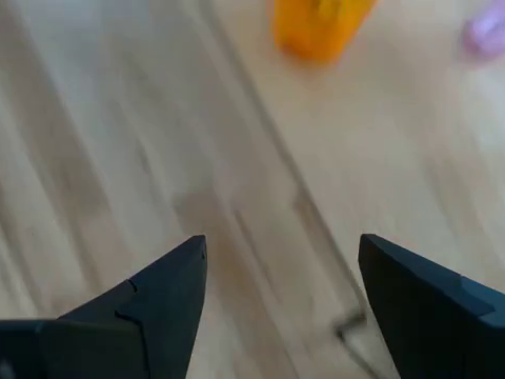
Q: The orange bottle — depth (centimeters)? No need to be exact. Answer in a sentence.
A: Along the camera's viewing axis, the orange bottle is 15 cm out.
Q: Should the jaws be shifted right to match up with the orange bottle? Reply YES or NO.
A: YES.
Q: In the wrist camera, up or down from the end effector centerline, how far is the orange bottle (centimeters)? No need to be exact. Answer in a sentence.
A: For the arm to point straight at the orange bottle, its up/down shift in the gripper's own frame is 7 cm up.
